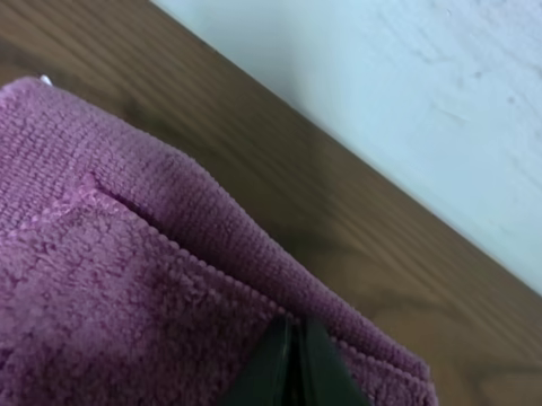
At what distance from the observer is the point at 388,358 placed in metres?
0.10

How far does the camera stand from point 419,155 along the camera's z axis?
0.922ft

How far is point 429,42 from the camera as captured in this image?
21.3cm

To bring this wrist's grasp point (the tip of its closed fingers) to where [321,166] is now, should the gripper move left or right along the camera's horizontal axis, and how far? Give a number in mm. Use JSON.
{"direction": "right", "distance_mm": 31}

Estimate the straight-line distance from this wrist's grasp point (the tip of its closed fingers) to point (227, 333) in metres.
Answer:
0.02

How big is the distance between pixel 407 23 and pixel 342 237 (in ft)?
0.46

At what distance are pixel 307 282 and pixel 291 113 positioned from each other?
0.18 m

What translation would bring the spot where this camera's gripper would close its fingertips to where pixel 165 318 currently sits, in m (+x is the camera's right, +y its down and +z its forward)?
(-0.032, -0.003, 0.003)

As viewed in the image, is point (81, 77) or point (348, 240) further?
point (348, 240)

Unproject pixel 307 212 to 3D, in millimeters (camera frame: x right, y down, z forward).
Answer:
(25, 6, 243)

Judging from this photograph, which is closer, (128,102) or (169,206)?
(169,206)

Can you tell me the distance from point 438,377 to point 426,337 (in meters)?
0.03

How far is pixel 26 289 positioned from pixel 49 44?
0.16 meters

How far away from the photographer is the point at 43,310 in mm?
94

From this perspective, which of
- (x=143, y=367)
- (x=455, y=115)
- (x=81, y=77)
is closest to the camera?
(x=143, y=367)

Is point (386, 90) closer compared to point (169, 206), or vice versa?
point (169, 206)

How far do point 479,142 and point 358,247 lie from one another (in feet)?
0.38

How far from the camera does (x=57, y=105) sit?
0.333 ft

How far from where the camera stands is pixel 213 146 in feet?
0.74

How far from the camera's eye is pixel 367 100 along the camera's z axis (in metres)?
0.26

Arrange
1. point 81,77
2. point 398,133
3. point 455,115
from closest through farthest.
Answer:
point 81,77 < point 455,115 < point 398,133

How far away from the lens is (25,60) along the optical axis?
19.1 centimetres

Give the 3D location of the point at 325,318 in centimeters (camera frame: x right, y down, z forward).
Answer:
(1.5, 3.1, 9.7)

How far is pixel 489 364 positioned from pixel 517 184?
0.479ft

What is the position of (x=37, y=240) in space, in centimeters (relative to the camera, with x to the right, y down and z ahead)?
(-5.8, 1.0, 9.5)

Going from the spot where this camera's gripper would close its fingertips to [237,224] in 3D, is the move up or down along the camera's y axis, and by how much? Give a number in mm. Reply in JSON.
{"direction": "up", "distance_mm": 28}

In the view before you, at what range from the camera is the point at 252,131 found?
0.24 metres
